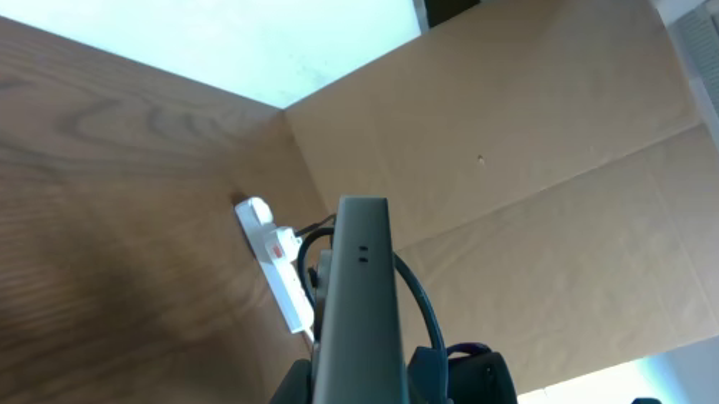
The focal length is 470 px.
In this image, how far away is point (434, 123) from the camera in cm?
102.5

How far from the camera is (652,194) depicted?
0.925 m

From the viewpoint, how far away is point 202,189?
2.006 ft

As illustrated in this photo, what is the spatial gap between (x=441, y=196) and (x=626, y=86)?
41.6cm

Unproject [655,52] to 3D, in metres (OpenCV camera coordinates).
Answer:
(0.563, -0.285, 0.904)

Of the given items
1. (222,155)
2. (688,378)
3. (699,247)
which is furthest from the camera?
(688,378)

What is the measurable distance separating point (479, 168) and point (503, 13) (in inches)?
12.54

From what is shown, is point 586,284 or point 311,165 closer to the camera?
point 586,284

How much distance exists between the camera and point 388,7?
2.638ft

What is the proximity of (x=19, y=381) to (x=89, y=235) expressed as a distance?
14.0cm

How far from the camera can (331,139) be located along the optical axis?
109.3 cm

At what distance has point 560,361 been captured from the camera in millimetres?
989

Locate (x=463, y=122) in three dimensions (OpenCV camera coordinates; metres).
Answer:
(0.222, -0.170, 1.009)

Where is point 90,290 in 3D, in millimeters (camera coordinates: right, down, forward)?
(-222, 73, 375)

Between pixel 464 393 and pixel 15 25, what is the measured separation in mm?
493

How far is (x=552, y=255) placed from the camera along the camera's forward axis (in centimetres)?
98.3

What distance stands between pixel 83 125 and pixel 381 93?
0.699 m

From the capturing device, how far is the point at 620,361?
95.8cm

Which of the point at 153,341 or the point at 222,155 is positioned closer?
the point at 153,341

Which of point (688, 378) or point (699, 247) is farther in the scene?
point (688, 378)

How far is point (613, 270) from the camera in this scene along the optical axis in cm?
95.3

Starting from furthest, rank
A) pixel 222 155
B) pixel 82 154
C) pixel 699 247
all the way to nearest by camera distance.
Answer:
pixel 699 247 → pixel 222 155 → pixel 82 154

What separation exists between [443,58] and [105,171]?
756 millimetres
